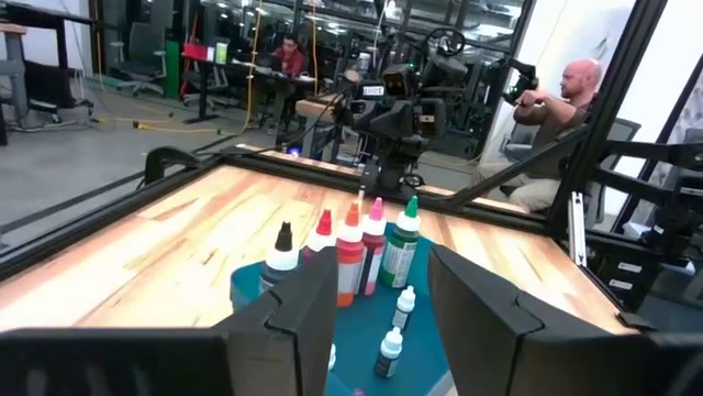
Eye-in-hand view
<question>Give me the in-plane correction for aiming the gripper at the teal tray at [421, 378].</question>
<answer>right by 5.2 centimetres, then down by 21.3 centimetres</answer>
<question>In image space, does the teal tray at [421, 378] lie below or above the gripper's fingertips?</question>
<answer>below</answer>
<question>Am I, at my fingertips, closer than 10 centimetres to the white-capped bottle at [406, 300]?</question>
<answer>no</answer>
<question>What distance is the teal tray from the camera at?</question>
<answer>33.0 centimetres</answer>
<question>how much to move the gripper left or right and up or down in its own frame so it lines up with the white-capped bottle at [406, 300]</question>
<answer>right by 4.5 centimetres, then down by 17.1 centimetres</answer>
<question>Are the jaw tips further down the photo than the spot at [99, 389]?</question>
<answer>no</answer>
